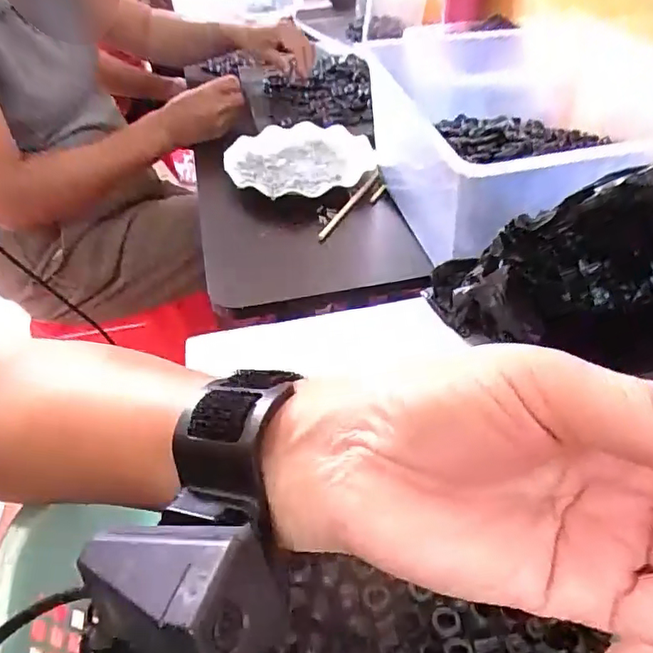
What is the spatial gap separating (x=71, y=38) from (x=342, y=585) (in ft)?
2.821

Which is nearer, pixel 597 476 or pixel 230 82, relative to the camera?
pixel 597 476

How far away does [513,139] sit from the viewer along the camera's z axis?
0.581 m

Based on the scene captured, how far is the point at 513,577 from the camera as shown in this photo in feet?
0.464

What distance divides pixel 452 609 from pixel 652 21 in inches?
24.60

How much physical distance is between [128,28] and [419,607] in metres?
1.007

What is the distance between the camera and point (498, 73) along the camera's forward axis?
25.54 inches

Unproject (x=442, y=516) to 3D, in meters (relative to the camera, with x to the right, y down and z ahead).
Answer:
(0.031, 0.051, 0.143)

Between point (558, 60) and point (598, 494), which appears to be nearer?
point (598, 494)

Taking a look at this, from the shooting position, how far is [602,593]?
0.137 m

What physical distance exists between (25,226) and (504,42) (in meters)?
0.663

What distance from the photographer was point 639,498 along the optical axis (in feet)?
0.487

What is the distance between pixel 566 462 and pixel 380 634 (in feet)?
0.546

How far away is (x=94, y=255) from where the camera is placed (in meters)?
0.783

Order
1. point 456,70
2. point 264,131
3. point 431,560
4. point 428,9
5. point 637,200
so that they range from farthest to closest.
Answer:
point 428,9 > point 264,131 > point 456,70 > point 637,200 > point 431,560

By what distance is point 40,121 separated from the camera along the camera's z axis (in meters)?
0.734

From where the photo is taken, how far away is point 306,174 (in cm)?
64.6

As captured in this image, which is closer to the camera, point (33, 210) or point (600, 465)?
point (600, 465)

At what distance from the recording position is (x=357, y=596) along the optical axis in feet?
0.927

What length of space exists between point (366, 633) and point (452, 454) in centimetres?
17.9

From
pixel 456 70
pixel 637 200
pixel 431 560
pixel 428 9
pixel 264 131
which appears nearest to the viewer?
pixel 431 560

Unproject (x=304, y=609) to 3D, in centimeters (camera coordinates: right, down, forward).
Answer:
(-1.1, 14.3, 26.9)

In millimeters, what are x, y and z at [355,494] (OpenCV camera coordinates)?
(8, 47, 151)
